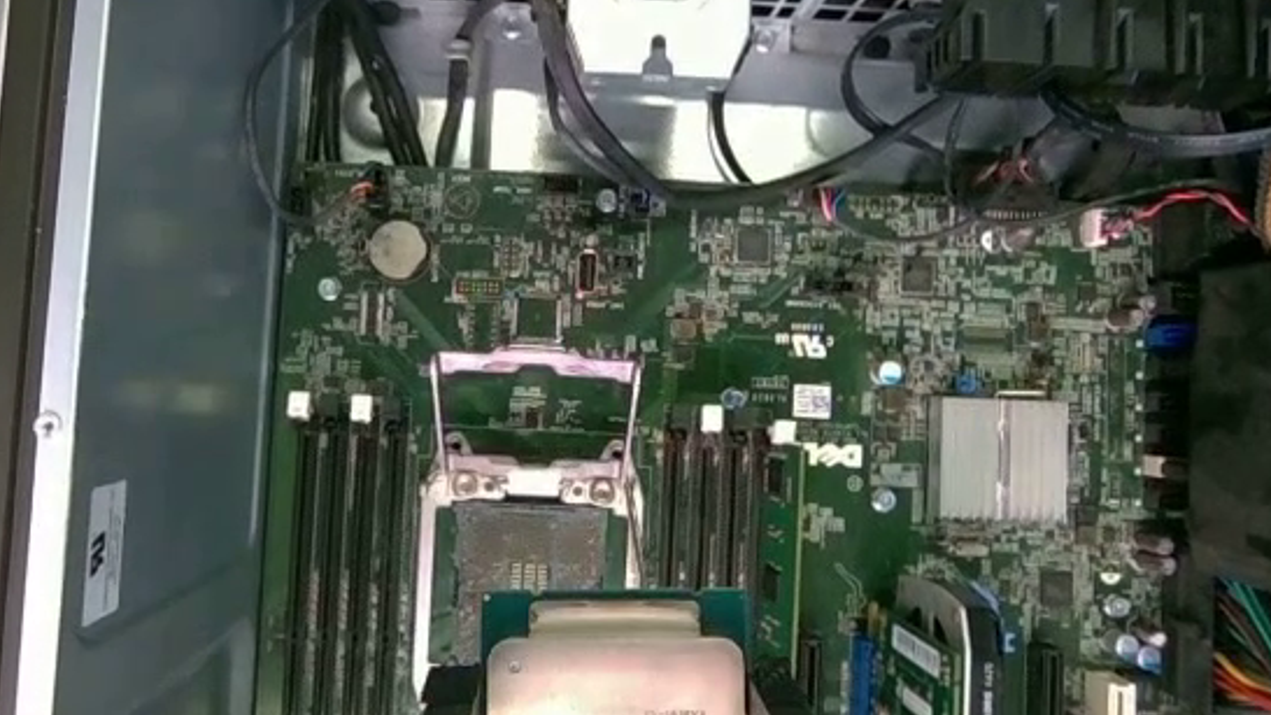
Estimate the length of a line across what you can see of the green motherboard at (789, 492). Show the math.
True span ≈ 30.0 cm
Opposite edges: (269, 480), (1140, 501)
Span in pixels = sqrt((1140 - 269)^2 + (501 - 480)^2) = 871 px
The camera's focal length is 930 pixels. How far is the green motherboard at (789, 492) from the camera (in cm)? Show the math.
Depth = focal length * true span / span in pixels = 930 * 30.0 / 871 = 32.0 cm
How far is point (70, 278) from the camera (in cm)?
17.0
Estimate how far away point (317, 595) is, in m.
0.309
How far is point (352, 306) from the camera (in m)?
0.319
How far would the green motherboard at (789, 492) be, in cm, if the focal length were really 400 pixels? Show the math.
Depth = focal length * true span / span in pixels = 400 * 30.0 / 871 = 13.8 cm
